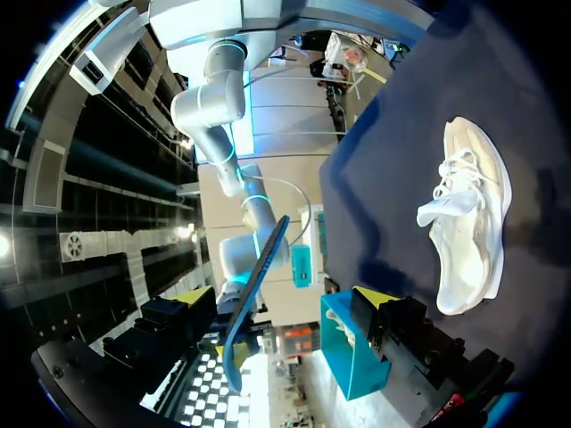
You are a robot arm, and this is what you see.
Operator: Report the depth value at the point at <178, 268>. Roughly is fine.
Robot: Estimated at 5.84 meters.
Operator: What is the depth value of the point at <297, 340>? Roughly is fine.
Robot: The point at <297, 340> sits about 3.55 meters away.
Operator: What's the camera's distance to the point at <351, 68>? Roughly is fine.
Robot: Looks like 1.54 meters.
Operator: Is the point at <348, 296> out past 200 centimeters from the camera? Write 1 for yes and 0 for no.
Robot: 0
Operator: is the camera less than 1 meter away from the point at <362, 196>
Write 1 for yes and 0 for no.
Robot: 1
